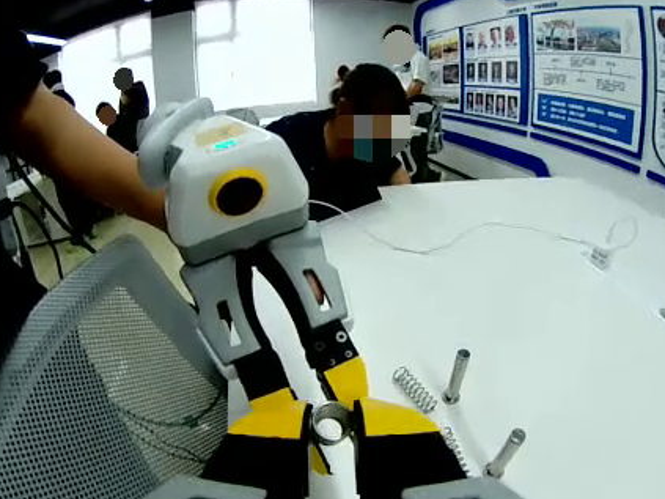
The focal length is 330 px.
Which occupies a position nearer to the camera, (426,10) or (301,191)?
(301,191)

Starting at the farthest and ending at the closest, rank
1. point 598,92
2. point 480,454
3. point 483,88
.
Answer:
point 483,88 > point 598,92 > point 480,454

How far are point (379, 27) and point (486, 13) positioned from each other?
1.98 m

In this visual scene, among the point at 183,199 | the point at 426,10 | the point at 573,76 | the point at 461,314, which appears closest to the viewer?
the point at 183,199

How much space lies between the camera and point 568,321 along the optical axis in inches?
13.22

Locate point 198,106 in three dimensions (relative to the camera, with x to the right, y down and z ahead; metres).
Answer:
(-0.074, -0.079, 0.161)

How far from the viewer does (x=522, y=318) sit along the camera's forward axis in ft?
1.17

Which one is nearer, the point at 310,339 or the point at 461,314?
the point at 310,339

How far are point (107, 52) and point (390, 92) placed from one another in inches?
199.23

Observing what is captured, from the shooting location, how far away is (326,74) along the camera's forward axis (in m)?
4.23

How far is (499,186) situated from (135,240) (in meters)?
0.90

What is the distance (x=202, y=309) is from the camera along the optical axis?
0.16m

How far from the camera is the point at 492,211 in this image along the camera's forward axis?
2.233ft

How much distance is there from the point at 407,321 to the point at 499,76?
3308mm

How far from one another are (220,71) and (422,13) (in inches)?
116.54

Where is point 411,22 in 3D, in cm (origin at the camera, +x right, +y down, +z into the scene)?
(119.2, -343.8, 407.9)

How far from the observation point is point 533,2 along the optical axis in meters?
1.85

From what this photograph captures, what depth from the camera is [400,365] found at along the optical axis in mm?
312

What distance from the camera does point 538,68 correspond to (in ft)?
6.95

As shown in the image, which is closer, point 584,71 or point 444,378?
point 444,378

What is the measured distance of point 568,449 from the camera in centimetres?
18.9

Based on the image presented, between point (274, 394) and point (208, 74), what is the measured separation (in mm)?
4836

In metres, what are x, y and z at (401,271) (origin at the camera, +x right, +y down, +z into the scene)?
(0.101, 0.032, 0.477)
